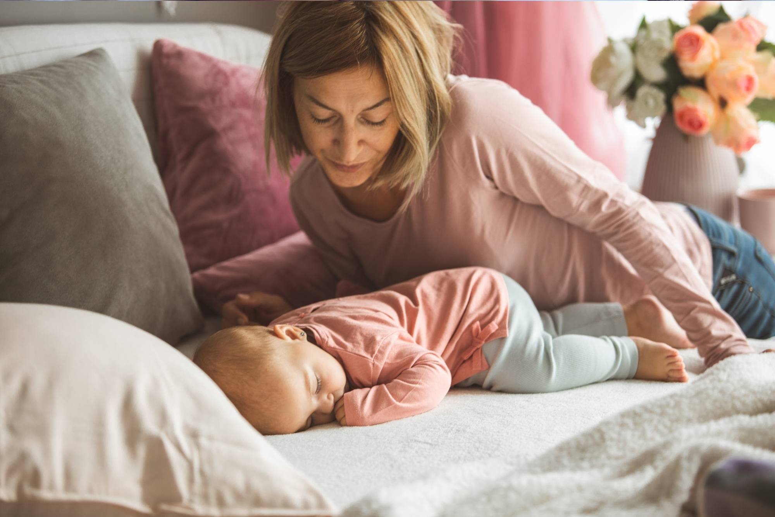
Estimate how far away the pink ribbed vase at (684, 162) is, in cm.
208.6
